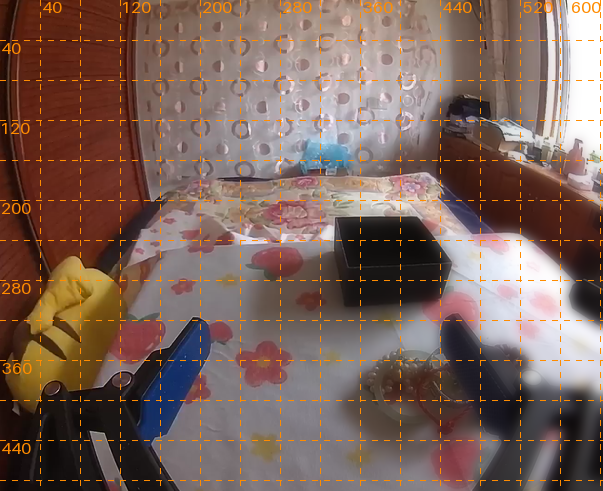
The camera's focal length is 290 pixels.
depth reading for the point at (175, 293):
357 mm.
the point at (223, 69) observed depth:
1754 mm.
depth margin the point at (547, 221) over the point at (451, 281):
729 mm.
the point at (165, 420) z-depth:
67 mm.
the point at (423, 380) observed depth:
216 mm.
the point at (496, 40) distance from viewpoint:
1342 mm.
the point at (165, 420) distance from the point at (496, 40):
2521 mm.
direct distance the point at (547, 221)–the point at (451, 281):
1316 mm.
